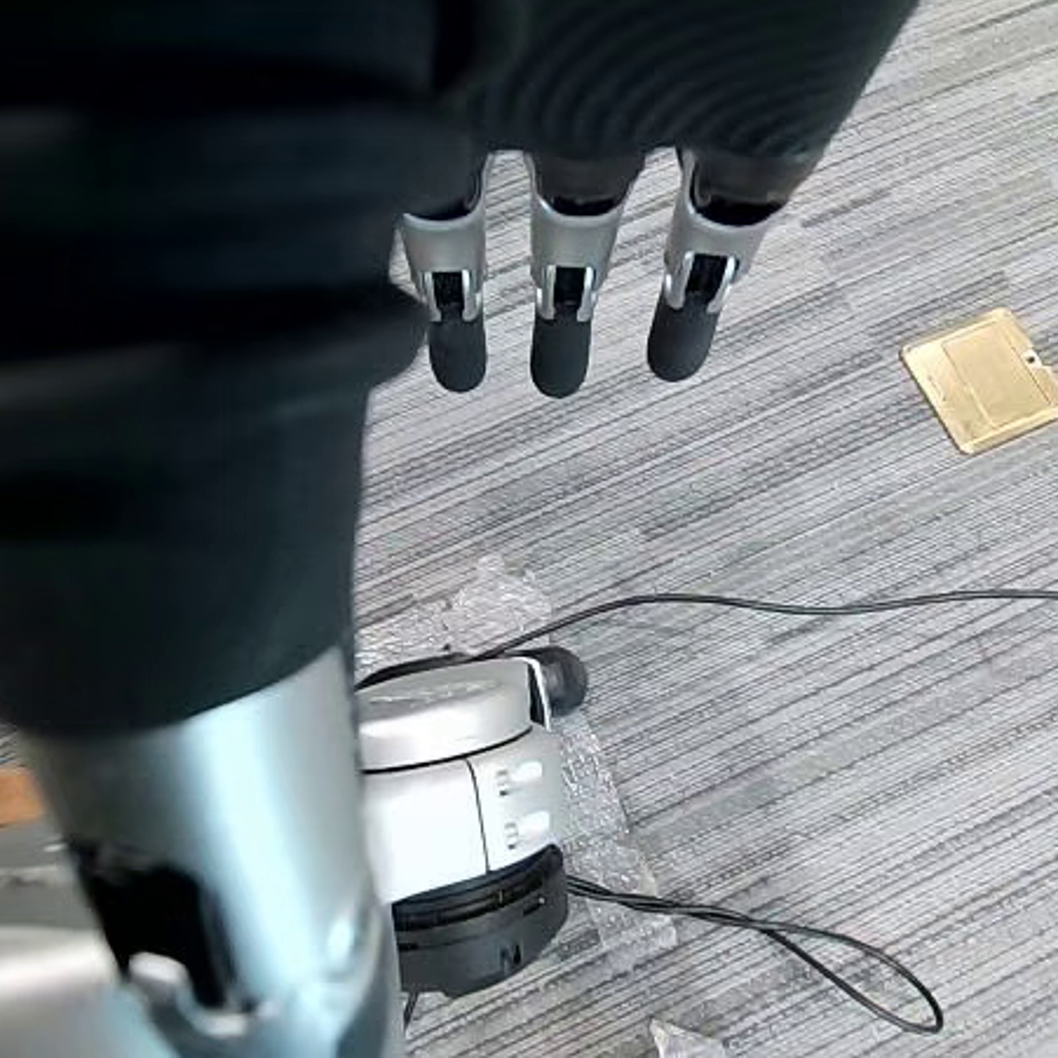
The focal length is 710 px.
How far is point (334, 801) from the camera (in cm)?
13.7
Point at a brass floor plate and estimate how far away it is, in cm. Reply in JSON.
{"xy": [988, 378], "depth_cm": 70.3}
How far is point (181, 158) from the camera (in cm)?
7.3
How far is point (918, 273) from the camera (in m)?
0.73
